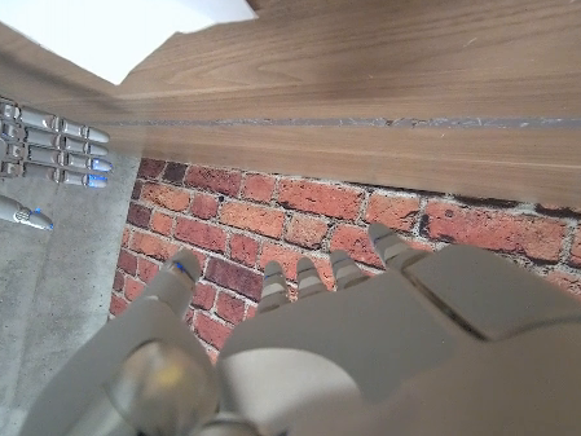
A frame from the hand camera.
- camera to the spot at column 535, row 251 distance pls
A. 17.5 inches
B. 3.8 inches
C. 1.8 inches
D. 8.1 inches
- A.
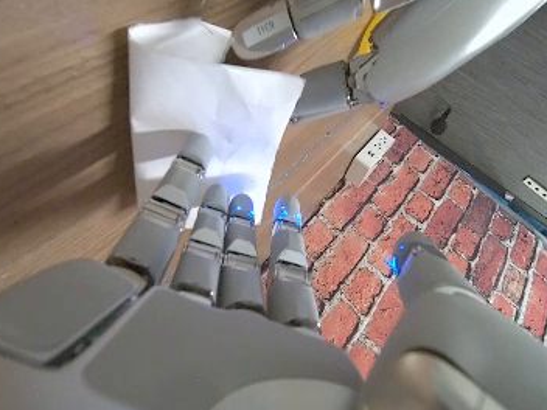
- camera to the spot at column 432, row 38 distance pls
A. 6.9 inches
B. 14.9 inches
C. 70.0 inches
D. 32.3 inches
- A.
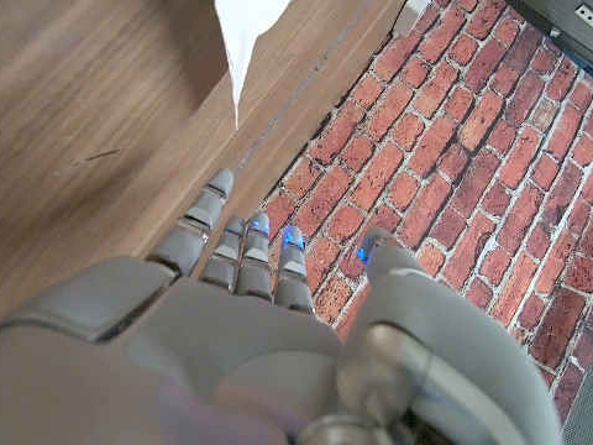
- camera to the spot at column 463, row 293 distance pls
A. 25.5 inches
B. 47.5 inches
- A.
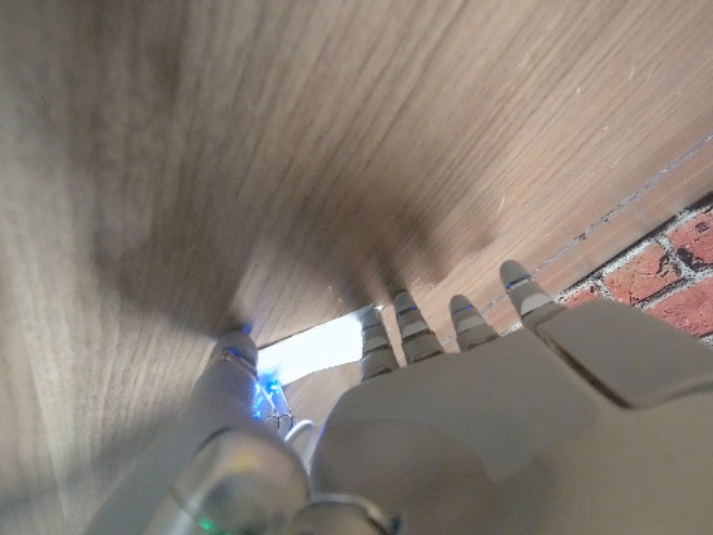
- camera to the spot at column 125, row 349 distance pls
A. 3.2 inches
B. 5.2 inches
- B.
